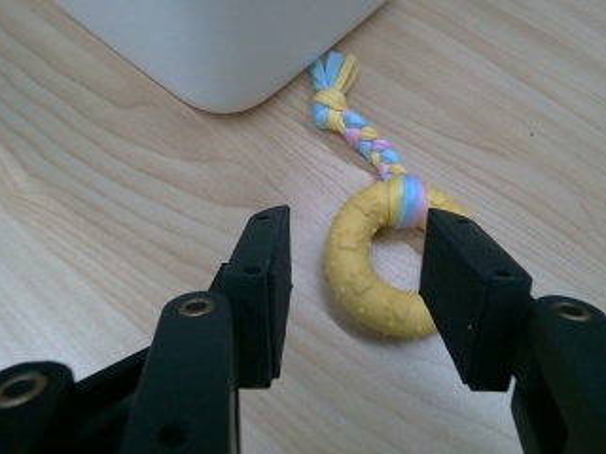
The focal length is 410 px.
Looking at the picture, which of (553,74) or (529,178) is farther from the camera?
(553,74)

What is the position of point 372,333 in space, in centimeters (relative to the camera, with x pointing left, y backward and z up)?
(-3.0, -17.5, -4.6)

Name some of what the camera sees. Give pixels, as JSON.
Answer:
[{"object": "yellow ring toy", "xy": [370, 275]}]

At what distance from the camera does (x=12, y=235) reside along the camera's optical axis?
187mm

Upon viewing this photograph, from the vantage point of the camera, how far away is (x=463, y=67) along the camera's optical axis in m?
0.239

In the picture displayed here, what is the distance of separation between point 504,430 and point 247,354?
137mm

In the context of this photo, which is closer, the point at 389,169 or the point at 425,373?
the point at 425,373

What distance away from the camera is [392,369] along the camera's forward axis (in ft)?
0.557

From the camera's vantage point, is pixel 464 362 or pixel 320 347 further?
pixel 320 347

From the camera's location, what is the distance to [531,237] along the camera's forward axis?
197 millimetres

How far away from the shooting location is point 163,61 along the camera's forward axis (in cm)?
19.7

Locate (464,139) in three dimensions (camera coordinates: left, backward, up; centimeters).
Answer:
(-8.8, -21.8, 4.8)

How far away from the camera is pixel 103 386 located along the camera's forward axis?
0.066 m

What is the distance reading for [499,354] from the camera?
3.04 inches

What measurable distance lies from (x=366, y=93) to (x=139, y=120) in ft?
0.398

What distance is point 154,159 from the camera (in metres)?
0.205

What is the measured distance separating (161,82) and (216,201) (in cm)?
7.2

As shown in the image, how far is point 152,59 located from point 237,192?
0.078m
